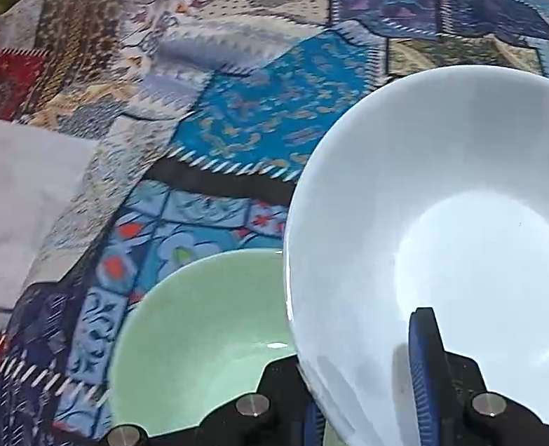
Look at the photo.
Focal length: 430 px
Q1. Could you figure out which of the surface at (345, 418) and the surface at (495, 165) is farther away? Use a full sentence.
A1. Checking the surface at (345, 418) against the surface at (495, 165), the farther from the camera turns out to be the surface at (495, 165).

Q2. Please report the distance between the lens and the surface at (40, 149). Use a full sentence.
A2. The image puts the surface at (40, 149) at a depth of 51.7 cm.

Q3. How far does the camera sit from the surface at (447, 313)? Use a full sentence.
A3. The depth at the surface at (447, 313) is 13.0 cm.

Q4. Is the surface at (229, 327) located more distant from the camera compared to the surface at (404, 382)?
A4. Yes

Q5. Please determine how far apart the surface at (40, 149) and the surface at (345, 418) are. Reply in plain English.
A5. Straight-line distance, the surface at (40, 149) to the surface at (345, 418): 56.8 cm.

